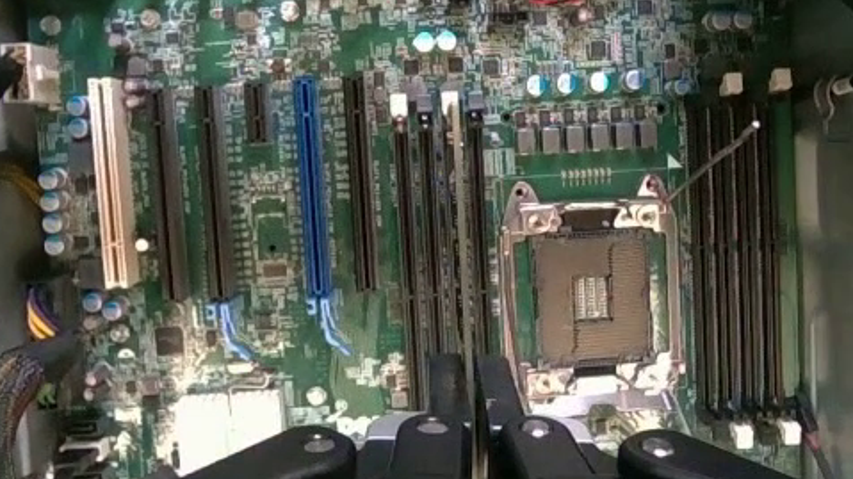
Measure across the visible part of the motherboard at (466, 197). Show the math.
Actual size ≈ 32.0 cm
Opposite edges: (44, 214), (792, 185)
Size in the image = √((792 − 44)² + (214 − 185)²) = 749 px
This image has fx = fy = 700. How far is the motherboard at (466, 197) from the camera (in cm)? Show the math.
Depth = focal length × actual size ÷ size in the image = 700 × 32.0 ÷ 749 = 29.9 cm
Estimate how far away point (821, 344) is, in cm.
29.5
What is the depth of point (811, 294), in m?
0.30
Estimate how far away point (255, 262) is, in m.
0.30
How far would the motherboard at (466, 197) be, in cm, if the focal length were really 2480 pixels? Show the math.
Depth = focal length × actual size ÷ size in the image = 2480 × 32.0 ÷ 749 = 106.0 cm
